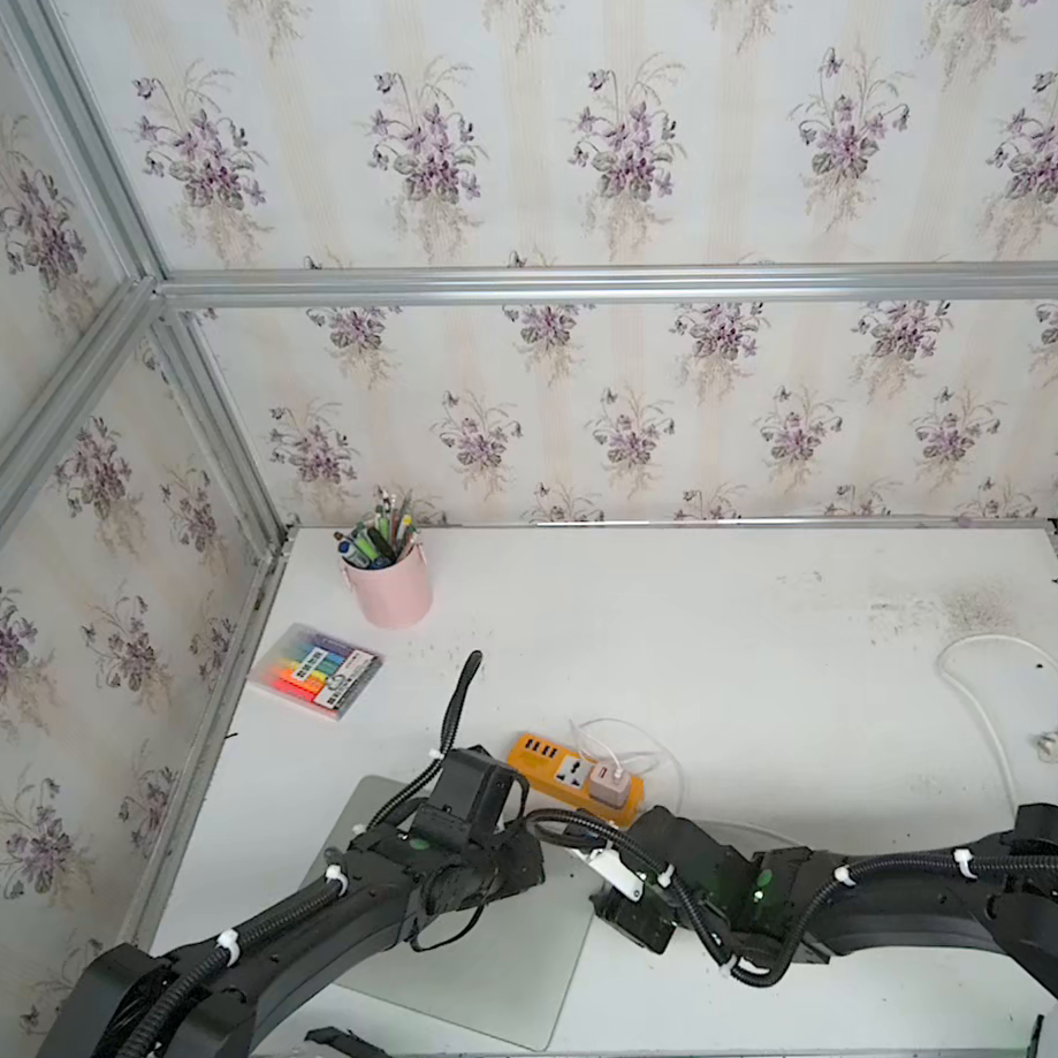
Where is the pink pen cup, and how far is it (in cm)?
(400, 596), 106.2 cm
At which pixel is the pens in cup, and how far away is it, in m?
(377, 546), 1.022 m
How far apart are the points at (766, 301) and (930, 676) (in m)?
0.51
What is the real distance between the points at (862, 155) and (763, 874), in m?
0.74
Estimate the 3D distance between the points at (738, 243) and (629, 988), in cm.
81.0
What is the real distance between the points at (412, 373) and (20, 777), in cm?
61.3
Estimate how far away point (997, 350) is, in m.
1.07
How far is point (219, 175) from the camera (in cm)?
88.1
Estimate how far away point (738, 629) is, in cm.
110.4
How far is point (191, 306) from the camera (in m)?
0.96
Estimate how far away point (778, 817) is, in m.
0.93
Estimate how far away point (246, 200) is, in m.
0.90
